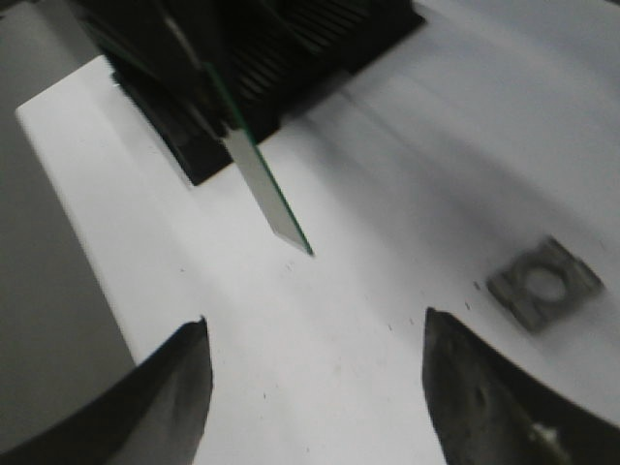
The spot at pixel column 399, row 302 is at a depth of 317 millimetres.
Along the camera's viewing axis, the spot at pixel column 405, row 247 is 338 millimetres out.
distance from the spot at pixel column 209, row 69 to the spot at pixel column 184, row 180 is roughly 252 millimetres
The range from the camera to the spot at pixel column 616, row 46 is 392 millimetres.
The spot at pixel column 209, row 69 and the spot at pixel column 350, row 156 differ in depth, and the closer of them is the spot at pixel column 209, row 69.
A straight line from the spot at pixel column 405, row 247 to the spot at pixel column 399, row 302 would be 42 millimetres long.
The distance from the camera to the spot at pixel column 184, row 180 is 421 millimetres.
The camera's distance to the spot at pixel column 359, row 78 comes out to 439 millimetres.
